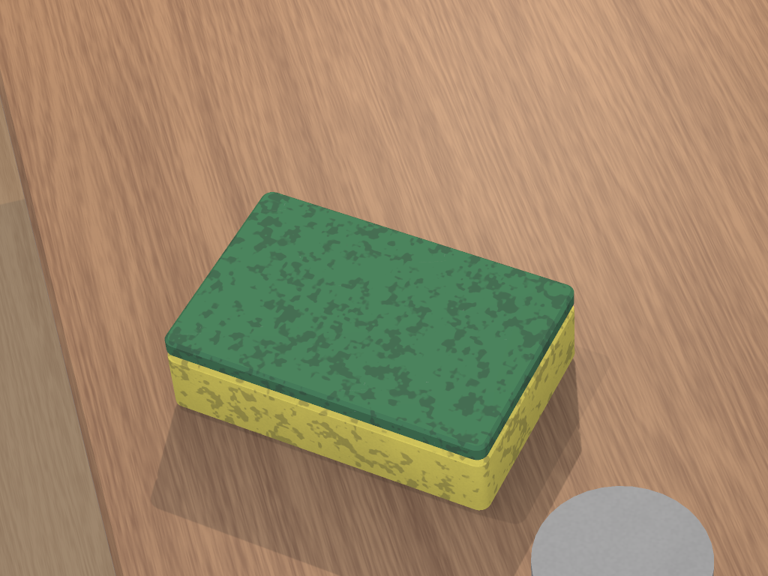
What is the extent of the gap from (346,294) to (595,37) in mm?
157

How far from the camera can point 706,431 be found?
740mm

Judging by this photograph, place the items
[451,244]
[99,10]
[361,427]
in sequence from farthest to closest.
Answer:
[99,10] > [451,244] > [361,427]

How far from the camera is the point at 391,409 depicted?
0.715 m

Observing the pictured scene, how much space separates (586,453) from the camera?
0.738 metres

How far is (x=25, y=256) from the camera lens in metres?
1.803

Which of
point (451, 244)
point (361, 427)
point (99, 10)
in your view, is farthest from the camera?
point (99, 10)

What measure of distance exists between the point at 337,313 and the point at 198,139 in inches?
4.54

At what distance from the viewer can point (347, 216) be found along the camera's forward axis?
764 millimetres

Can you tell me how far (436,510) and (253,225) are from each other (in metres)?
0.102

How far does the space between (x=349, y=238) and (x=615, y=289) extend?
8.2 cm

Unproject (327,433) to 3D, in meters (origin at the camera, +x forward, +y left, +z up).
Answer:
(0.731, 0.016, -0.041)

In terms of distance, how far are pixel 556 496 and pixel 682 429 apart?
0.043 metres

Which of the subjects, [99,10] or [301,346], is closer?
[301,346]

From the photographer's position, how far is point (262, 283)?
0.748 m

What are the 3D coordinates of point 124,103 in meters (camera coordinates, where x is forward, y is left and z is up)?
(0.843, 0.083, 0.059)

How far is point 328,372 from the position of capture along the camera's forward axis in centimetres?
72.5

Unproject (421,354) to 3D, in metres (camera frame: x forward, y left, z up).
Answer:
(0.727, -0.010, -0.018)

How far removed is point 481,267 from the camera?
74.7 cm

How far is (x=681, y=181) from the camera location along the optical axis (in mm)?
806

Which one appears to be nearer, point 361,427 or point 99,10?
point 361,427

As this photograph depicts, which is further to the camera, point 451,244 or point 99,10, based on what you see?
point 99,10

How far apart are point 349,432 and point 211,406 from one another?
0.046 metres
